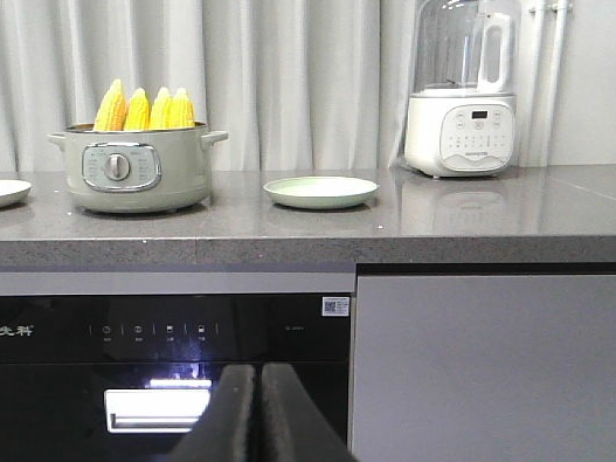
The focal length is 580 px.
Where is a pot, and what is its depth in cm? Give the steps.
Pixel: (120, 170)
Opposite edges: (66, 168), (210, 167)
Apparent size = √((210 - 66)² + (168 - 167)²) = 144 px
Real size ≈ 23.1 cm
Distance = focal length · real size / apparent size = 580 · 23.1 / 144 = 93.0 cm
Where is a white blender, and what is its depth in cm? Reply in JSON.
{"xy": [463, 104], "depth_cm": 114.9}
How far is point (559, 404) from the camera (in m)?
0.881
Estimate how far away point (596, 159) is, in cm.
139.1
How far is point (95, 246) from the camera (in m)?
0.818
